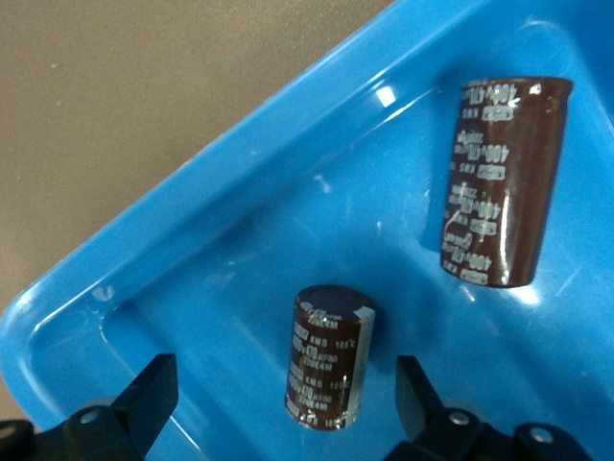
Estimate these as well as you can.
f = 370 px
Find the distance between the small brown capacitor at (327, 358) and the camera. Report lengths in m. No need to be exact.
Approx. 0.13 m
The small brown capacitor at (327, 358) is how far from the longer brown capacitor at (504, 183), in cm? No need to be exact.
Approx. 8 cm
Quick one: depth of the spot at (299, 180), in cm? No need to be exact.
Approx. 14 cm
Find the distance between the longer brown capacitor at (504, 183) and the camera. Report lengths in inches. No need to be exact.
Approx. 4 in
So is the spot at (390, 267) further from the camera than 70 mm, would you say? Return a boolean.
True
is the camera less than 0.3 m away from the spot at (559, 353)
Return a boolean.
True
